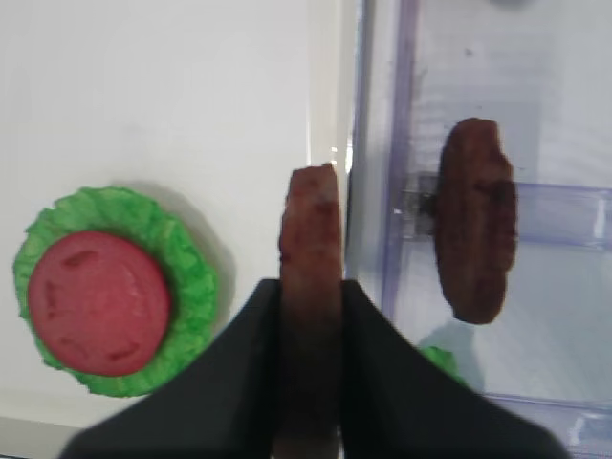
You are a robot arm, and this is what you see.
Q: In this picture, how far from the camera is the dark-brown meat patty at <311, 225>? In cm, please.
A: About 10 centimetres.
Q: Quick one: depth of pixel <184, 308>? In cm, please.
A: About 26 centimetres.
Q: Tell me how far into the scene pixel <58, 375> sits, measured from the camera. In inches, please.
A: About 12 inches.
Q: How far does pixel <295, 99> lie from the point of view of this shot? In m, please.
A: About 0.26 metres.
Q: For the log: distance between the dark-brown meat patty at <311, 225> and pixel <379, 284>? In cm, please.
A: About 19 centimetres.
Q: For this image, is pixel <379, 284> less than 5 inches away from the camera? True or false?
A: False.
